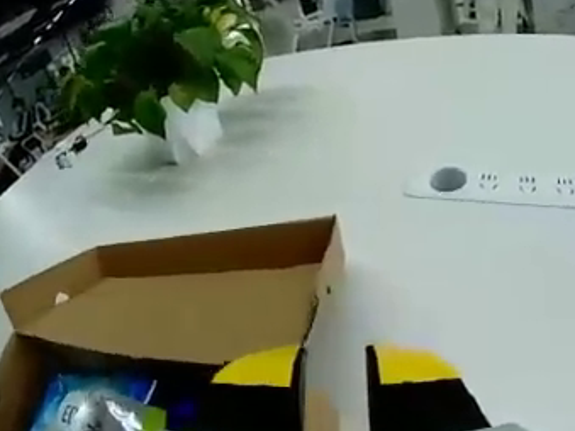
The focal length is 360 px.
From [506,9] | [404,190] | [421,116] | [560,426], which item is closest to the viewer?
[560,426]

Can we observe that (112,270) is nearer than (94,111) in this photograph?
Yes

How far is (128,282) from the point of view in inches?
14.26

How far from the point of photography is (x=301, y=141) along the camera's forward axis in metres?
0.526

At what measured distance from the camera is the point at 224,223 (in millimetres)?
432

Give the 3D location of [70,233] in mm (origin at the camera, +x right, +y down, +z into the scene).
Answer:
(-412, 40, 587)

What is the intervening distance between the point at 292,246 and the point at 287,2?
556.3 centimetres

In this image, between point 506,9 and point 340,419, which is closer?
point 340,419

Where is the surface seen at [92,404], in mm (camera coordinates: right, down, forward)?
(-159, 150, 225)

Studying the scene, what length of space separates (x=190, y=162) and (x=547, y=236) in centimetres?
54.6

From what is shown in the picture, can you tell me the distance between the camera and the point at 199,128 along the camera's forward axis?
23.77 inches

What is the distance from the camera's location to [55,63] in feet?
15.209

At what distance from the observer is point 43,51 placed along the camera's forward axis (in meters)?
4.459

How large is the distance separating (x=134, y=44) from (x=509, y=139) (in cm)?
52.2

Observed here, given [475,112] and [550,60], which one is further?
[550,60]

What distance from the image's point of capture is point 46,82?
459.0 centimetres

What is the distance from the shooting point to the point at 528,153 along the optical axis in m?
0.331

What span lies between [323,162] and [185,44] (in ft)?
0.839

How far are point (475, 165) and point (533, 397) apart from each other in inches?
10.23

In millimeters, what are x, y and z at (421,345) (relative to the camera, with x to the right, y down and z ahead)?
(93, 95, 231)

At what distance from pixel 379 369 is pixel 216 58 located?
50.3 centimetres

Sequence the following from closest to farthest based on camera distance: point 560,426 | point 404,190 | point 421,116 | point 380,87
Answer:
point 560,426 < point 404,190 < point 421,116 < point 380,87

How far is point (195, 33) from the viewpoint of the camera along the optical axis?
45.5 centimetres
